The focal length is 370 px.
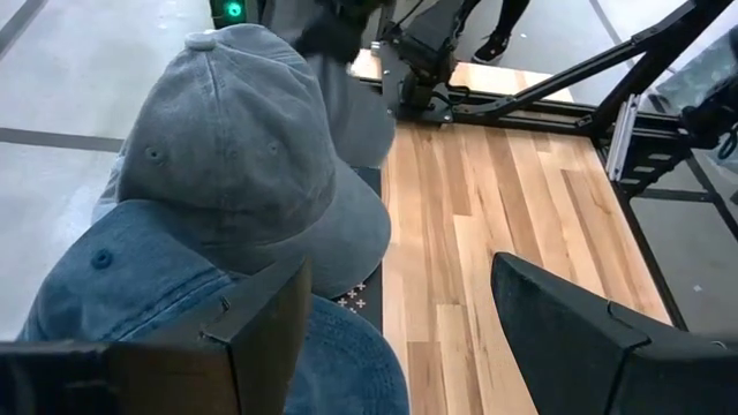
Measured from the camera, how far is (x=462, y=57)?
2.307m

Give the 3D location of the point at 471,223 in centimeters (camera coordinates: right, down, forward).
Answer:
(15.7, 1.9, 58.9)

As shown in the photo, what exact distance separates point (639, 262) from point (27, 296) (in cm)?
164.6

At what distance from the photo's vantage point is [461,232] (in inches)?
22.69

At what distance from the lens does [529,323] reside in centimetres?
8.5

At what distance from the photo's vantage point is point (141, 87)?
66.89 inches

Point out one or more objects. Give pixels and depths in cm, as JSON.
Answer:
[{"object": "blue cap", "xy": [105, 289], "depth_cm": 16.8}]

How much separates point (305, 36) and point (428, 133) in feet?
1.173

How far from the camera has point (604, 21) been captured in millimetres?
2803

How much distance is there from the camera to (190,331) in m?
0.063

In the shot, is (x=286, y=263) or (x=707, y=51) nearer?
(x=286, y=263)

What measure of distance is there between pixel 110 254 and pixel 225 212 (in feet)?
0.206

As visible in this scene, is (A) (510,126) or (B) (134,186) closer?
(B) (134,186)

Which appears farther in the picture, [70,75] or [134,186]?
[70,75]

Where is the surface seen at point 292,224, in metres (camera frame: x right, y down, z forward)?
(-0.056, 0.010, 0.266)

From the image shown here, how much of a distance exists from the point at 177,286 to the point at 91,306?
3.9 cm

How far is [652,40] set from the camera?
57.5 cm

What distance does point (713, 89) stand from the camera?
0.758 m
